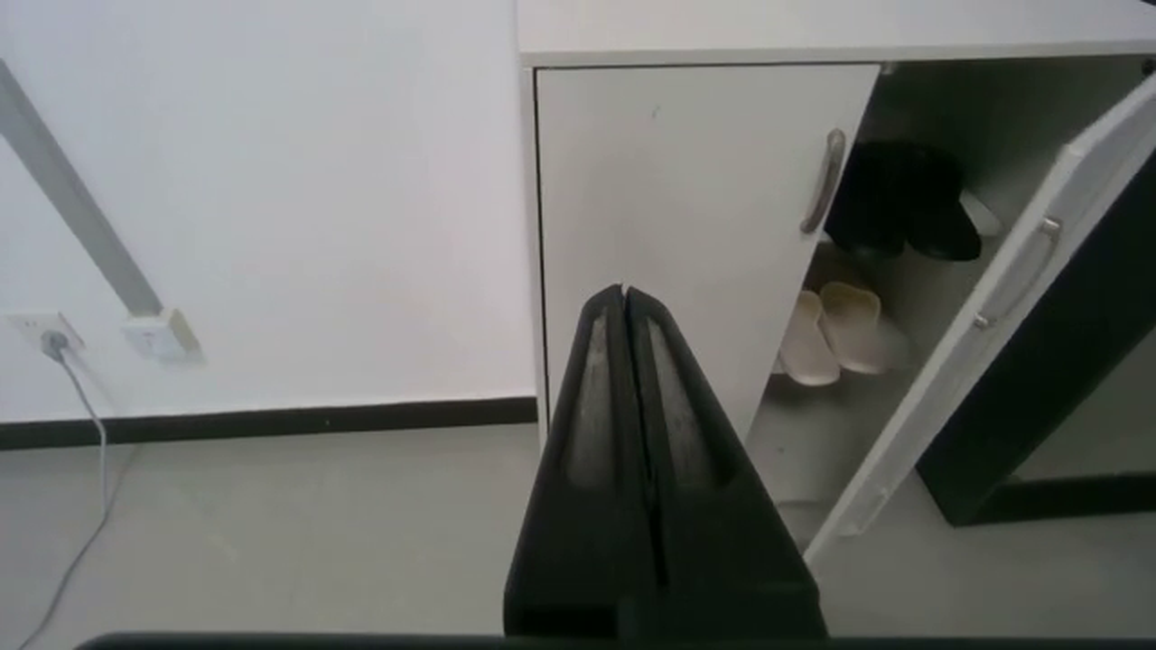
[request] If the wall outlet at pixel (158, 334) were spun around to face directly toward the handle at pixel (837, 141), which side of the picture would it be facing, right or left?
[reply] right
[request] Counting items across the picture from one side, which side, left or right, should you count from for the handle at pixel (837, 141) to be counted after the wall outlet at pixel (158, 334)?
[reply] left
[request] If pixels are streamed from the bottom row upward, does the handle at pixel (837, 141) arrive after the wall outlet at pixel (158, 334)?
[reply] yes
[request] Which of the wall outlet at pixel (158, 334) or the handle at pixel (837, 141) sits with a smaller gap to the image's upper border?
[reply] the handle
